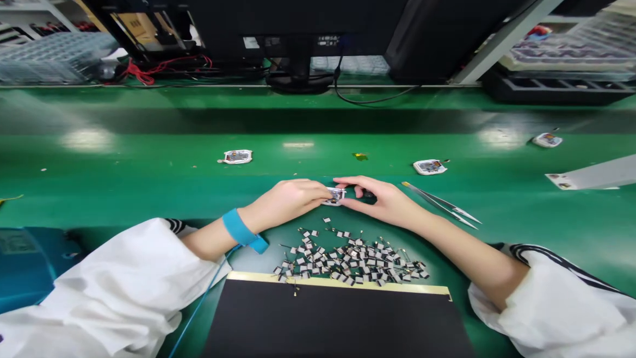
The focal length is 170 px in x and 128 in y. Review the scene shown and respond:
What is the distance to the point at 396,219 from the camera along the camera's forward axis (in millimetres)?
229

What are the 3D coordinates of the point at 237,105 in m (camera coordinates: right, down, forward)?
(-0.278, -0.335, 0.542)

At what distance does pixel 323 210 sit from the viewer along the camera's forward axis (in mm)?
259

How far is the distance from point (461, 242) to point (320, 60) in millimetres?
665

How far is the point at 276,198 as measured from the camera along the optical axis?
198 mm

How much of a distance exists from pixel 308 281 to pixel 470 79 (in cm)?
74.3

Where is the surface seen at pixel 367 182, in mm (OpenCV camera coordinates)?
(66, 7, 242)

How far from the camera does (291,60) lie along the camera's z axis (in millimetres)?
430

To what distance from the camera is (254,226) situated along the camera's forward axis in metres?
0.192

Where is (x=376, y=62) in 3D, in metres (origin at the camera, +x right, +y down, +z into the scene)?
(0.176, -0.473, 0.529)

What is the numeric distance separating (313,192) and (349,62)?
586 millimetres

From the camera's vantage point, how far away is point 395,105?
18.53 inches

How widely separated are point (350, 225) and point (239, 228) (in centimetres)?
15.1

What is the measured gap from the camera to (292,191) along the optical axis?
0.643 feet

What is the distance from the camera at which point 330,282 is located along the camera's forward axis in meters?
0.207

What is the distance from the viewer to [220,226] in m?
0.183

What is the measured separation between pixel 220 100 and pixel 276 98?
0.190m
